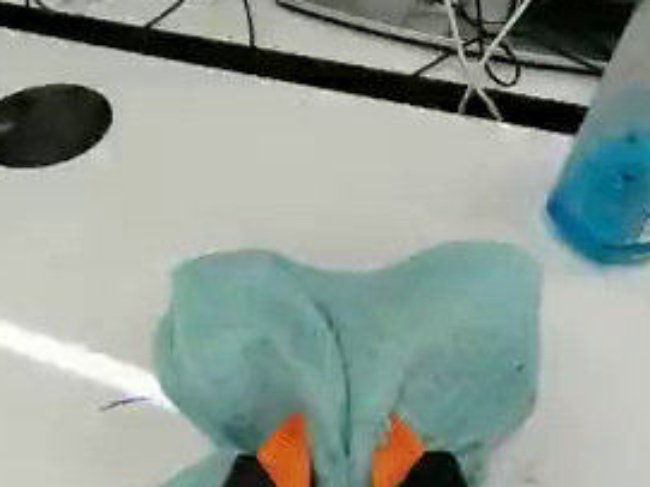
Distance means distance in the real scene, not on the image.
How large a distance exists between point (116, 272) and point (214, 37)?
0.756ft

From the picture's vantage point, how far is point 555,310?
29.6 cm

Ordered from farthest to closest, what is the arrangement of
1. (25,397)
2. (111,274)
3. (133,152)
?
(133,152) > (111,274) > (25,397)

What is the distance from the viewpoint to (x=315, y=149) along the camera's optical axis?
38.6 centimetres

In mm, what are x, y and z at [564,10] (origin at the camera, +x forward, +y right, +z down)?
(443, 174, -166)

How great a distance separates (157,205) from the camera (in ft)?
1.16

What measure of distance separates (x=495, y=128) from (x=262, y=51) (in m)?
0.18

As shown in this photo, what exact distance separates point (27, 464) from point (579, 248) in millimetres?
299

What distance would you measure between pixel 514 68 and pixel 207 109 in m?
0.22

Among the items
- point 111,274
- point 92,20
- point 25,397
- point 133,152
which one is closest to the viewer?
point 25,397

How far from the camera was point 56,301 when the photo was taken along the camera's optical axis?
0.30 m

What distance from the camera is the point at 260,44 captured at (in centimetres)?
46.2

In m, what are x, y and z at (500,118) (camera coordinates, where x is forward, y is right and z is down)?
(0.424, 0.125, -0.086)

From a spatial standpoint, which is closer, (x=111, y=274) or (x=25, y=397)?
(x=25, y=397)

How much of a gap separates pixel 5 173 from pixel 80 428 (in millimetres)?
196

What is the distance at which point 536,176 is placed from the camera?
0.37 m

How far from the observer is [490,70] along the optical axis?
0.43 meters

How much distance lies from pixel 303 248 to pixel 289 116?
0.12 metres

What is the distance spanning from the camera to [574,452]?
242 mm

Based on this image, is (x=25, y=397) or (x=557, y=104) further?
(x=557, y=104)

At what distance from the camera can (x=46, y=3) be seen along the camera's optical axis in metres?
0.51

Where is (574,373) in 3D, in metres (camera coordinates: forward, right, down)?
(0.270, 0.122, 0.063)

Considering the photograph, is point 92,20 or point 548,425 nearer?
point 548,425
